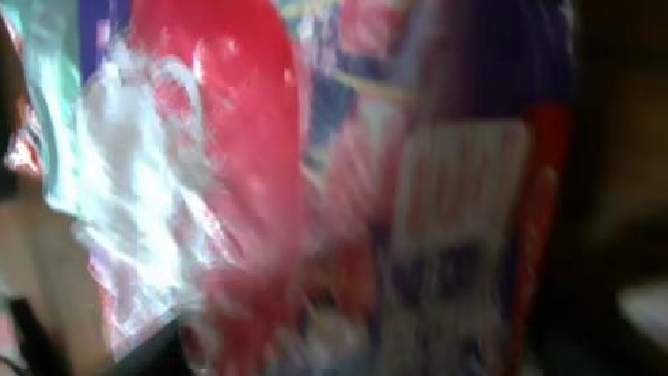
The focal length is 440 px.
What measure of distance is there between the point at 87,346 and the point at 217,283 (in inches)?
16.68

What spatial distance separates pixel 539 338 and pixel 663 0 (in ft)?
0.21

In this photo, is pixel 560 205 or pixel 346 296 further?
pixel 560 205

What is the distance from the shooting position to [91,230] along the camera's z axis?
107 mm

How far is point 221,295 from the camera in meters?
0.08

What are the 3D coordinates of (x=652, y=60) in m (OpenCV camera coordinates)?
(0.055, -0.022, 0.072)

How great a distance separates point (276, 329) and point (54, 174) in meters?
0.16

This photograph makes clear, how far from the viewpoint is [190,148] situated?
81 mm

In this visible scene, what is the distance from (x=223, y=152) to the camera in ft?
0.25

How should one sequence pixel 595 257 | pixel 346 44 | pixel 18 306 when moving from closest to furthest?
pixel 346 44 < pixel 595 257 < pixel 18 306

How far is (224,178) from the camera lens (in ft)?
0.25

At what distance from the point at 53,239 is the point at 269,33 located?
45.9 cm

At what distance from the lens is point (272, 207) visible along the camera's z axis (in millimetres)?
72

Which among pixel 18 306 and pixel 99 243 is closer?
pixel 99 243

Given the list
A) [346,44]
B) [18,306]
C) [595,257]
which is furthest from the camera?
[18,306]

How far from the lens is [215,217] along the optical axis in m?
0.08

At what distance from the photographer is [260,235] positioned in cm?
7.3

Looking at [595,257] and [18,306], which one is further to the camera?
[18,306]

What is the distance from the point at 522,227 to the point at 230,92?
5.3cm

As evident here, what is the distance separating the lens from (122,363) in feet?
0.24

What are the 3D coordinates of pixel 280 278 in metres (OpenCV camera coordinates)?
(-0.009, 0.015, 0.072)

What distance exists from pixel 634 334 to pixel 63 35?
0.649 ft

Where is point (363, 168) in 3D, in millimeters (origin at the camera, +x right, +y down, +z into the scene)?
(4, -3, 64)
